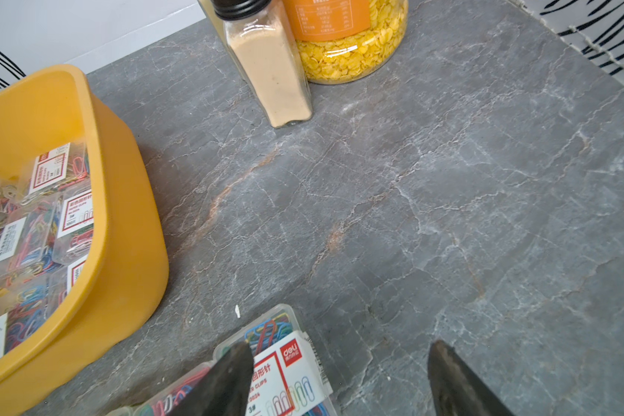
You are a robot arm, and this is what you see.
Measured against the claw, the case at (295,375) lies left.
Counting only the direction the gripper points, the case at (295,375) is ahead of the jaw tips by 0.8 inches.
